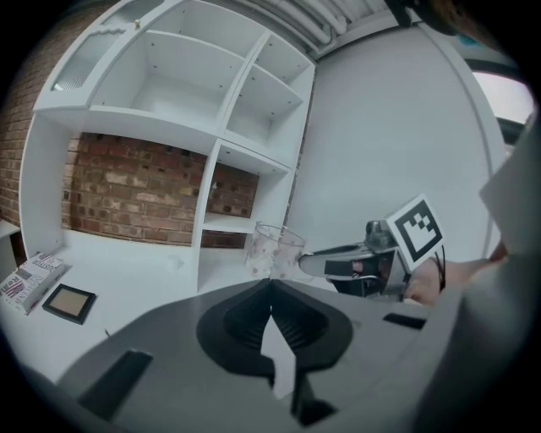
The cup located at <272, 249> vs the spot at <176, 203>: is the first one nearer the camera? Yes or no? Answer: yes
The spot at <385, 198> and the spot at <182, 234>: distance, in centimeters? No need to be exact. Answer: The real-world distance between the spot at <385, 198> and the spot at <182, 234> is approximately 100 cm.
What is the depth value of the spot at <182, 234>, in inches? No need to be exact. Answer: From the lens, the spot at <182, 234> is about 22 in away.
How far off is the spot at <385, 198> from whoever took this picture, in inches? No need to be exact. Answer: Along the camera's viewing axis, the spot at <385, 198> is 19 in out.
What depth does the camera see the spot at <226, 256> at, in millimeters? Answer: The distance from the camera to the spot at <226, 256> is 643 mm.
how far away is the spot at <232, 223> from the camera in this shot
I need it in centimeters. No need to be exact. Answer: The range from the camera to the spot at <232, 223> is 45 cm.
